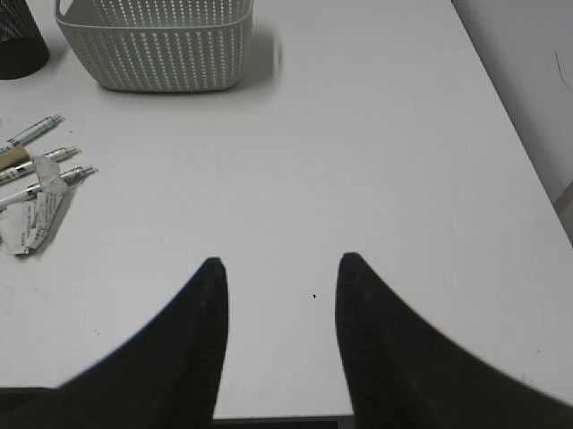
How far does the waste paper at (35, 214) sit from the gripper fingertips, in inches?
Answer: 14.3
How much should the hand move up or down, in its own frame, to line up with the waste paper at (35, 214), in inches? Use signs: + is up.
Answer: -4.2
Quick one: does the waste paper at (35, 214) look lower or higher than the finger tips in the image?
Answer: higher
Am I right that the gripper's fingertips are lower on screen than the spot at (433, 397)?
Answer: no
